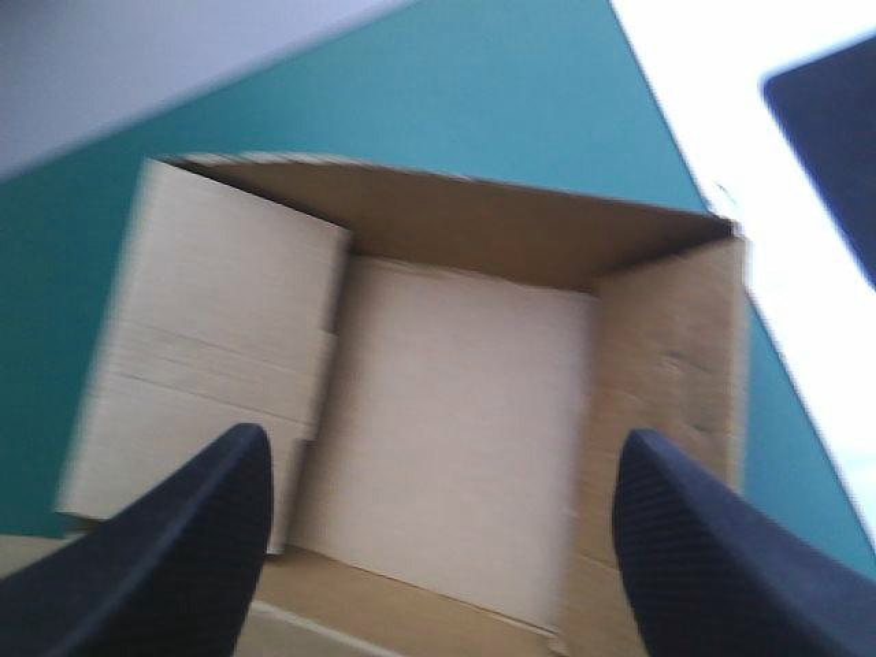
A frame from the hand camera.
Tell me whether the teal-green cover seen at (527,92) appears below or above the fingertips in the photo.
Above.
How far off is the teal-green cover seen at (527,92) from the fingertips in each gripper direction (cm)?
5.6 centimetres right, 4.2 centimetres up and 35.4 centimetres forward.
